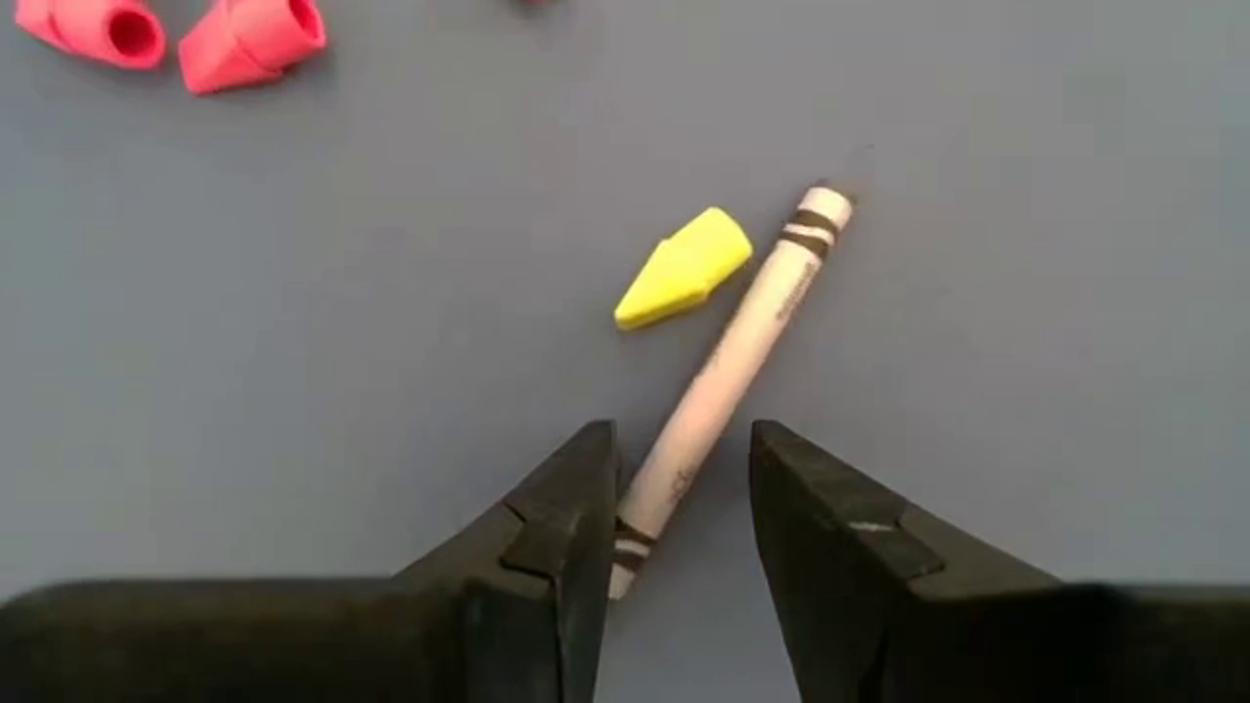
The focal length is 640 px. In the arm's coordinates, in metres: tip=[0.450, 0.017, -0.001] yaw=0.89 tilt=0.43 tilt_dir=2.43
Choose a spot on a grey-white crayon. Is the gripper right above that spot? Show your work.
Grey-white crayon: at (733, 362)
Spot straight below the gripper: (685, 457)
Error right in the picture: about 0.008 m
Error up in the picture: about 0.017 m
Picture right, in the arm's axes = (cos(yaw), sin(yaw)) = (cos(0.89), sin(0.89)) = (0.629, 0.777)
Picture up, in the arm's axes = (-sin(yaw), cos(yaw)) = (-0.777, 0.629)
Move = error right * picture right + error up * picture up = 0.008 * (0.629, 0.777) + 0.017 * (-0.777, 0.629) = (-0.008, 0.017) m
Goal = tip + move = (0.450, 0.017) + (-0.008, 0.017) = (0.442, 0.034) m
Distance to move = sqrt((-0.008)^2 + 0.017^2) = 0.019 m
Lined up (within 0.02 m)? 0.019 < 0.02, so yes
